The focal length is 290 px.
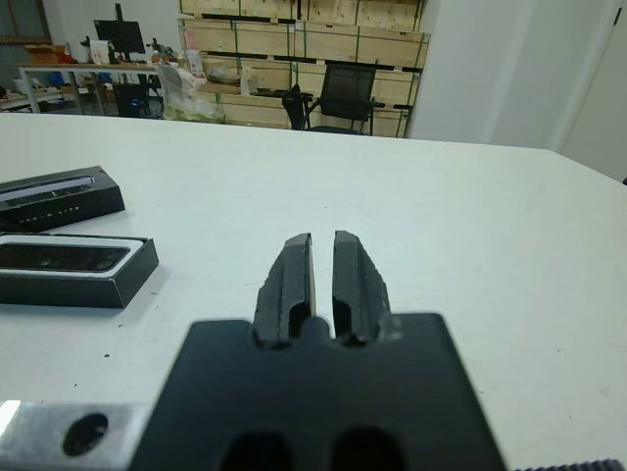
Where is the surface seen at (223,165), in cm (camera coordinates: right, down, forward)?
(-14.5, -12.5, 42.2)

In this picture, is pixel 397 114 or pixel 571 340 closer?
pixel 571 340

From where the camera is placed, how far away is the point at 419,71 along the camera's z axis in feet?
7.822

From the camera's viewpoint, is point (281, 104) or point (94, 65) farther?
point (94, 65)

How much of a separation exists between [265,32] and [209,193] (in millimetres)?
2780

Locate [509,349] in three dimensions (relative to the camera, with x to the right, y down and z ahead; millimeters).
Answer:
(106, 56, 165)

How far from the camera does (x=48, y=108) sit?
3.349m

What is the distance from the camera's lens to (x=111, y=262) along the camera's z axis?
0.579 feet

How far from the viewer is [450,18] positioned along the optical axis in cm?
211.9

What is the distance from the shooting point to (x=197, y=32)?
2.521 m

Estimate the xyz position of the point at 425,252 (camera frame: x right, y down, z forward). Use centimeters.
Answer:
(8.8, 0.1, 25.0)

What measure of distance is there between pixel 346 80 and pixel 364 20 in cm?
73.4

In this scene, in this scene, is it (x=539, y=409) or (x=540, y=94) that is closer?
(x=539, y=409)

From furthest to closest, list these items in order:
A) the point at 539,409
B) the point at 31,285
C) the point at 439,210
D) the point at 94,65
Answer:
1. the point at 94,65
2. the point at 439,210
3. the point at 31,285
4. the point at 539,409

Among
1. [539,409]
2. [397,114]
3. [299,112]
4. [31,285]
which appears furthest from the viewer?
[397,114]

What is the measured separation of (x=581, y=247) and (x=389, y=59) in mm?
2625

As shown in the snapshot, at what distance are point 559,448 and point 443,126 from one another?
2.757 m

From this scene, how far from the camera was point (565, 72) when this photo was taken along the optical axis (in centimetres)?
214.6

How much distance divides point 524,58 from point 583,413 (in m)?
2.898

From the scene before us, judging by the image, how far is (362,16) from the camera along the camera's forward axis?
2.441 m

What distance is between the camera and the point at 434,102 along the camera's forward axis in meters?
2.391

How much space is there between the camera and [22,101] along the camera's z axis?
10.486ft

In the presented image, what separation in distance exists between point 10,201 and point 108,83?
4303 mm
